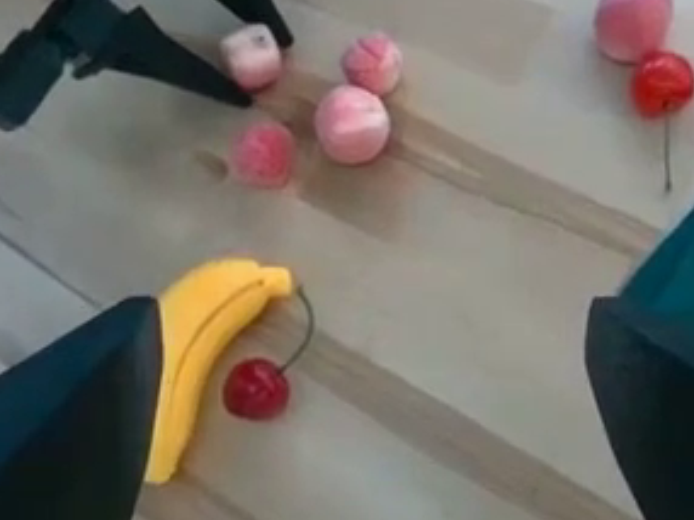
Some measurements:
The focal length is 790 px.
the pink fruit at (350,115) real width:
3.1cm
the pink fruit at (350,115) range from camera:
33.0cm
